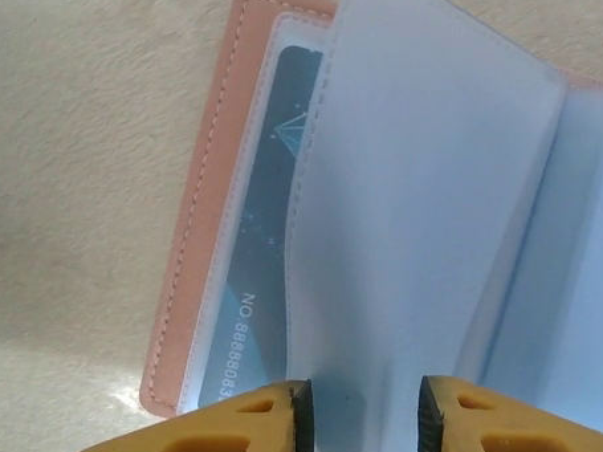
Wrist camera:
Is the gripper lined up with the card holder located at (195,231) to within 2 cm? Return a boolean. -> false
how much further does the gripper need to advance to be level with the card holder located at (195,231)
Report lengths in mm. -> 42
